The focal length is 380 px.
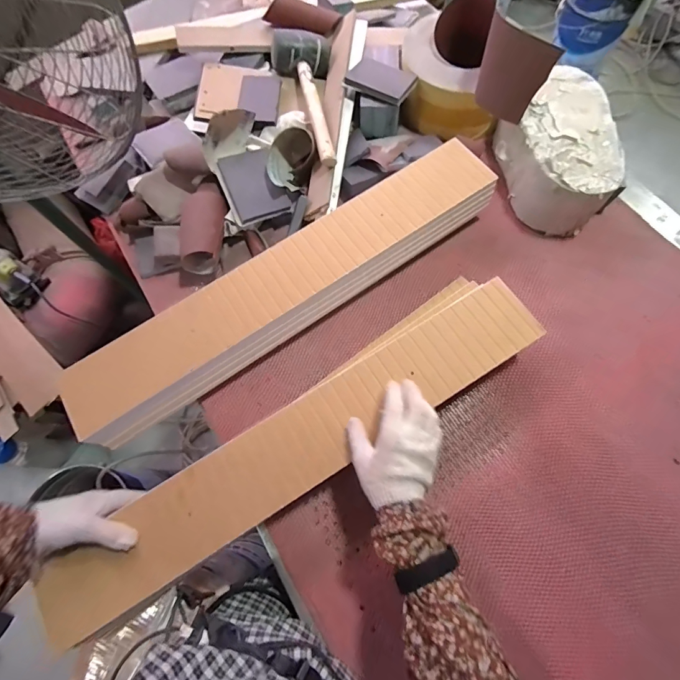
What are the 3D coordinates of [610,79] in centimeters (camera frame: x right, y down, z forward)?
(110.1, -105.9, 151.1)

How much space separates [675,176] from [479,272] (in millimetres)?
1451

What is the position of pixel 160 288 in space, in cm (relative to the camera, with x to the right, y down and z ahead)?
(-34.6, -9.9, 72.5)

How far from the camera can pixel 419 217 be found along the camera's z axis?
0.61 meters

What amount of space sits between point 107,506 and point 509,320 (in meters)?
0.62

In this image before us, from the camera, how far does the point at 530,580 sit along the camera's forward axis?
53.6cm

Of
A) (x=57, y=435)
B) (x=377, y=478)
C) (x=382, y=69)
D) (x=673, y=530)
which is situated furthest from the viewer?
(x=57, y=435)

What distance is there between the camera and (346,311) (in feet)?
2.23

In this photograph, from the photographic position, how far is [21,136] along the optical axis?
2.396ft

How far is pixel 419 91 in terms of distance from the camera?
0.73 metres

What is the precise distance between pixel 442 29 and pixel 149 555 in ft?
3.27

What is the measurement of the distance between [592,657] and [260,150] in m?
0.94

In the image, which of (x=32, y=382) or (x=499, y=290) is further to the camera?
(x=32, y=382)

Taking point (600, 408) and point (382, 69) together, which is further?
point (382, 69)

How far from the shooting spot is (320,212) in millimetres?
653

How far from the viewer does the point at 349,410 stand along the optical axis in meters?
0.54

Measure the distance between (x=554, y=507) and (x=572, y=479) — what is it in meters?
0.05

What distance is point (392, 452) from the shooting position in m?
0.45

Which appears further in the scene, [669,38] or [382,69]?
[669,38]

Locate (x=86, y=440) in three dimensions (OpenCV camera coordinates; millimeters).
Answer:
(-348, 138, 520)

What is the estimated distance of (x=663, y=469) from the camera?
1.822 feet

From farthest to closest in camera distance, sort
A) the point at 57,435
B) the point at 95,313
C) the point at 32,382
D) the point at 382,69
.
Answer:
the point at 57,435 → the point at 95,313 → the point at 32,382 → the point at 382,69

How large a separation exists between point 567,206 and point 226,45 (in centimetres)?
75.2
